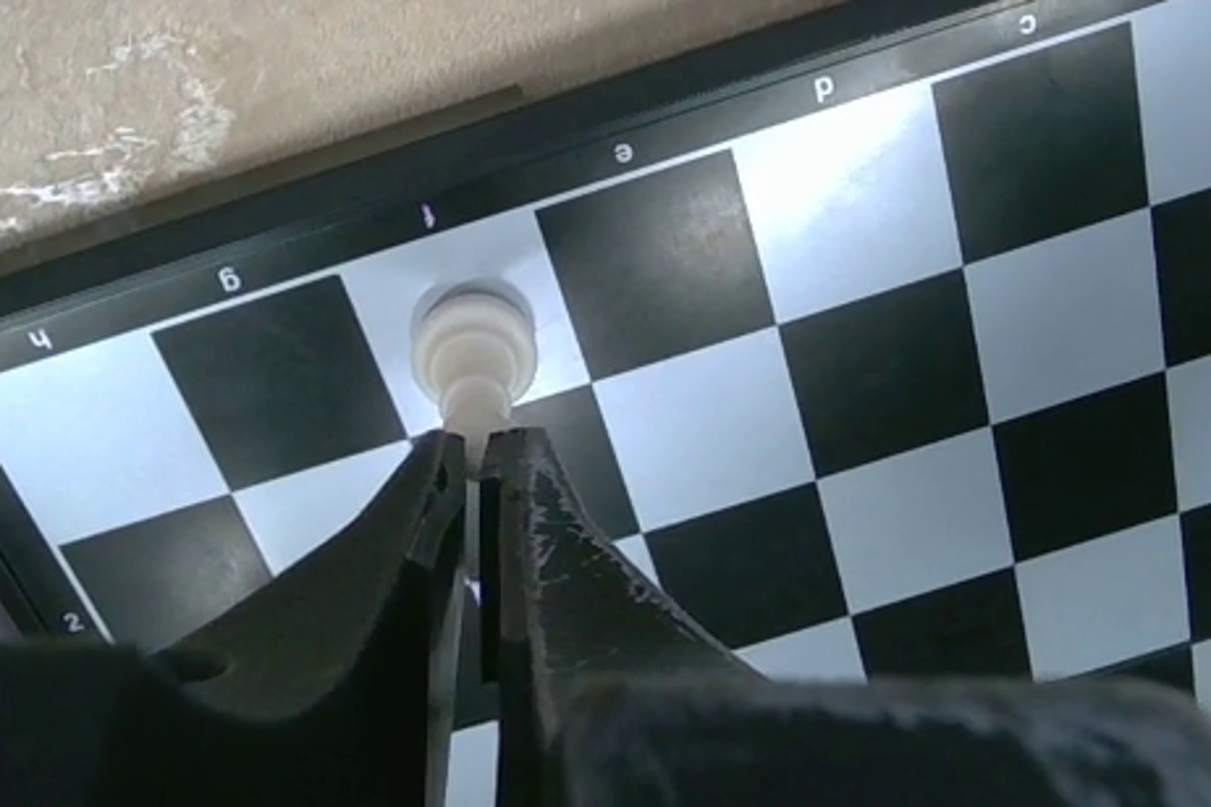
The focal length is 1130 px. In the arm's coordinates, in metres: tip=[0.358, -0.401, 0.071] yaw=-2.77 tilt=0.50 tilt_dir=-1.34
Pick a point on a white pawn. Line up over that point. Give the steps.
White pawn: pixel (475, 328)
Going straight down, the gripper lands at: (488, 391)
Error right in the picture ≈ -0.001 m
Error up in the picture ≈ 0.006 m
Picture right, in the arm's axes = (cos(yaw), sin(yaw)) = (cos(-2.77), sin(-2.77)) = (-0.932, -0.363)
Picture up, in the arm's axes = (-sin(yaw), cos(yaw)) = (0.363, -0.932)
Move = error right · picture right + error up · picture up = -0.001 · (-0.932, -0.363) + 0.006 · (0.363, -0.932) = (0.003, -0.005) m
New position = tip + move = (0.358, -0.401) + (0.003, -0.005) = (0.361, -0.406) m
Distance to move = √(0.003² + (-0.005)²) = 0.006 m
Lined up to begin with (within 0.02 m)? 0.006 < 0.02, so yes
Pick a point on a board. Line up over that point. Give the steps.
Board: pixel (1047, 302)
Going straight down, the gripper lands at: (488, 391)
Error right in the picture ≈ 0.093 m
Error up in the picture ≈ 0.005 m
Picture right, in the arm's axes = (cos(yaw), sin(yaw)) = (cos(-2.77), sin(-2.77)) = (-0.932, -0.363)
Picture up, in the arm's axes = (-sin(yaw), cos(yaw)) = (0.363, -0.932)
Move = error right · picture right + error up · picture up = 0.093 · (-0.932, -0.363) + 0.005 · (0.363, -0.932) = (-0.085, -0.038) m
New position = tip + move = (0.358, -0.401) + (-0.085, -0.038) = (0.273, -0.439) m
Distance to move = √((-0.085)² + (-0.038)²) = 0.093 m
Lined up to begin with (within 0.02 m)? 0.093 ≥ 0.02, so no
